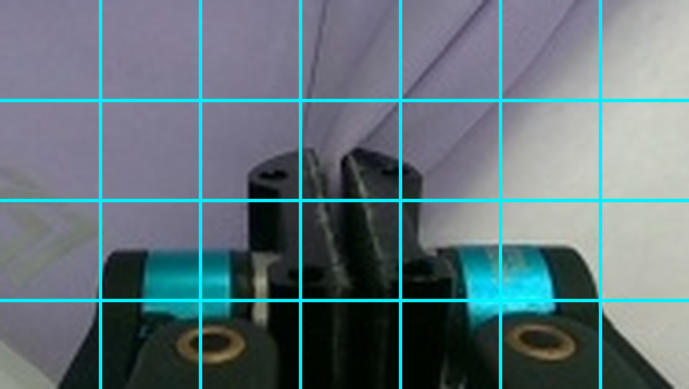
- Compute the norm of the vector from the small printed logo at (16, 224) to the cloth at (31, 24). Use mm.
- 44 mm
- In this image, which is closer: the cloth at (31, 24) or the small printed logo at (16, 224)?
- the small printed logo
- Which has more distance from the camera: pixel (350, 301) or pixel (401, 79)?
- pixel (401, 79)
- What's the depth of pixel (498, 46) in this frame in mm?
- 125 mm
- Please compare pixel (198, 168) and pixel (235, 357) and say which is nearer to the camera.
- pixel (235, 357)
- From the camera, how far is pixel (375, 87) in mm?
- 123 mm
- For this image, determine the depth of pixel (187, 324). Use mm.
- 74 mm
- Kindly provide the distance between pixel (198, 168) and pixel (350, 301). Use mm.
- 50 mm
